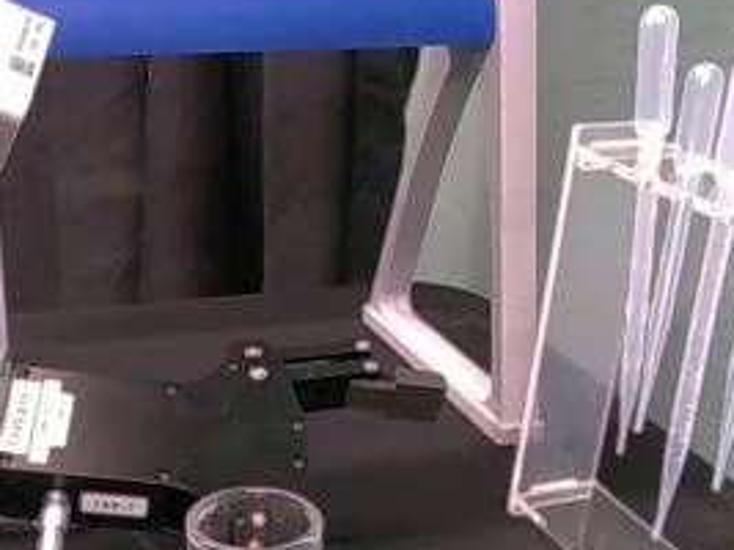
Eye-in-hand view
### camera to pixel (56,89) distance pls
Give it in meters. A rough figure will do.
About 1.05 m

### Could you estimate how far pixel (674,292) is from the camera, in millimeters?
About 481 mm

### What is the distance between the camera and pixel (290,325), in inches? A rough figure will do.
About 29 in

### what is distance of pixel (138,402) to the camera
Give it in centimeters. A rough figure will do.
About 34 cm

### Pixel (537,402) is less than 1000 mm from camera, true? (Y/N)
Y

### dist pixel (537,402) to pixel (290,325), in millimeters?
About 238 mm

